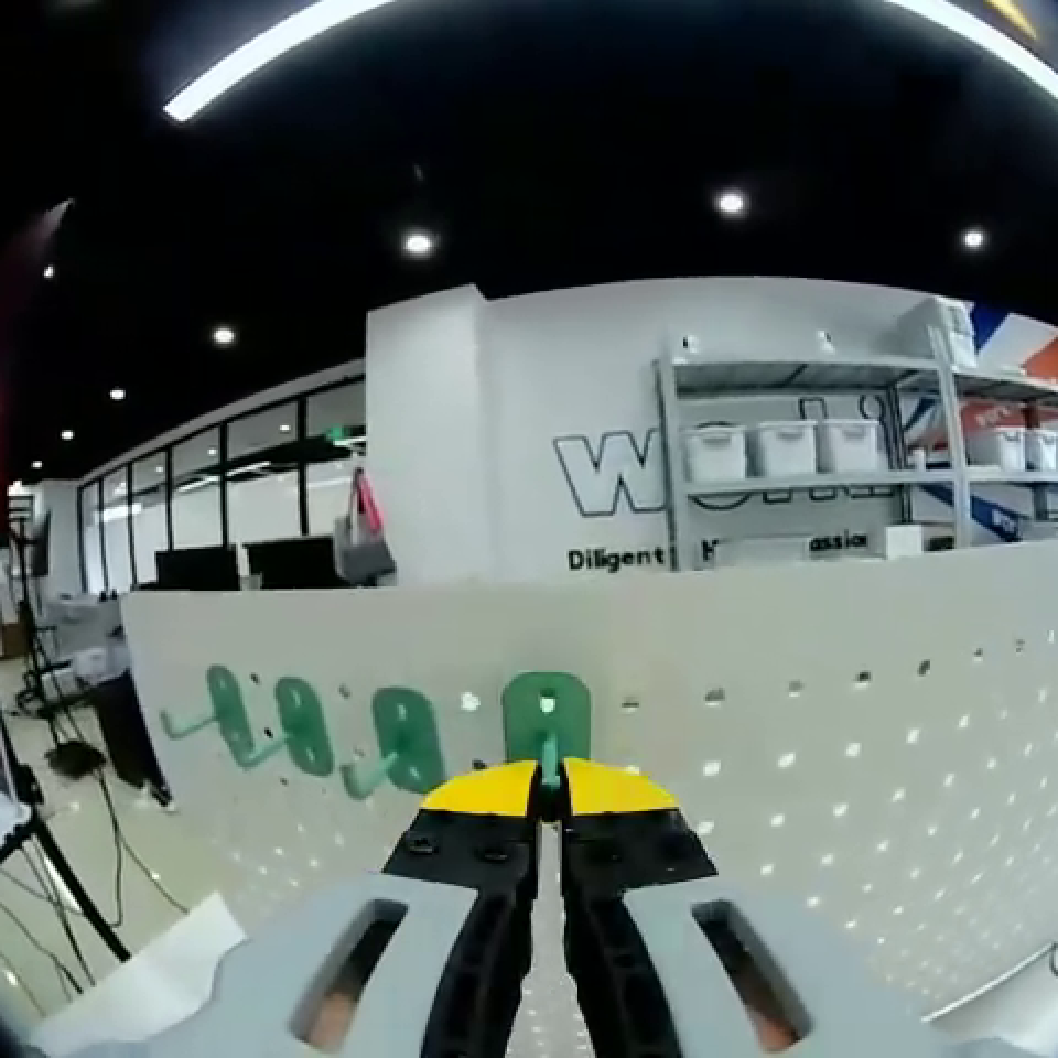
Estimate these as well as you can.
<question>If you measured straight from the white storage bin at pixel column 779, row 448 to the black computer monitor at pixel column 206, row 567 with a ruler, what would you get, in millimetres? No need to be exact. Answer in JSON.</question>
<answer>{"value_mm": 3036}</answer>
